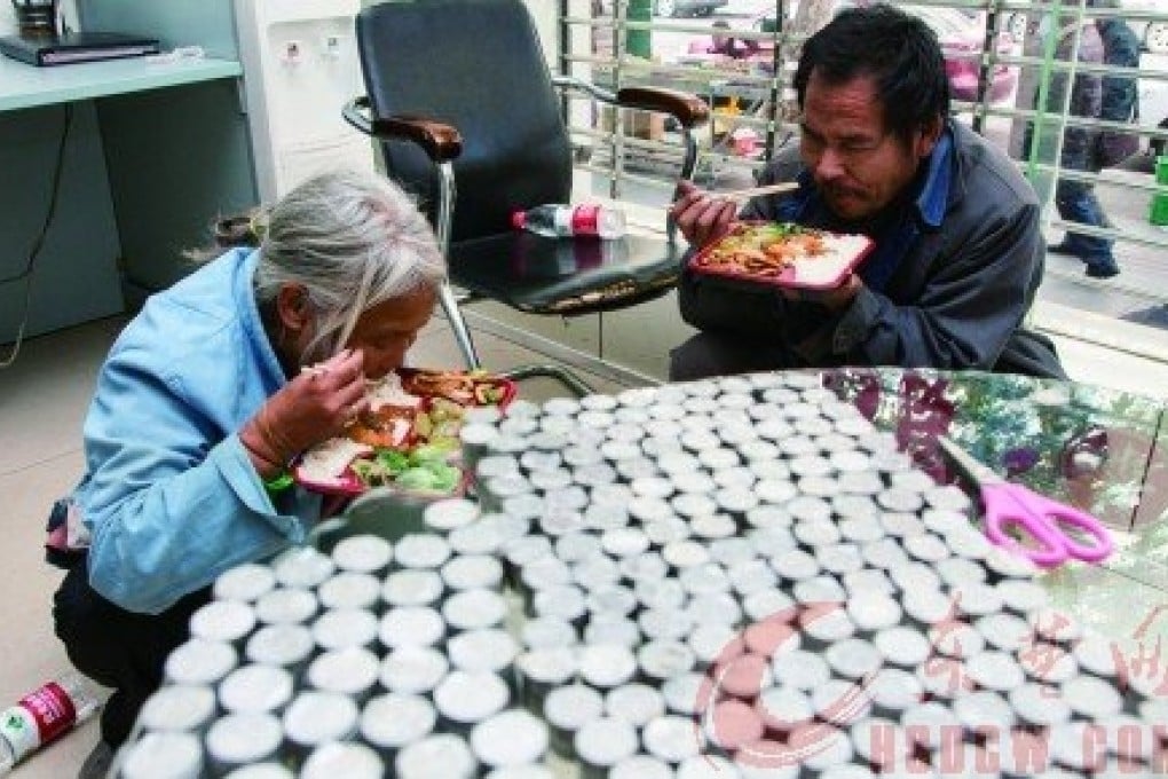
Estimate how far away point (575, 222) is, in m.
2.24
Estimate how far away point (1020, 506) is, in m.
1.01
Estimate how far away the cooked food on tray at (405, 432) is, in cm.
106.4
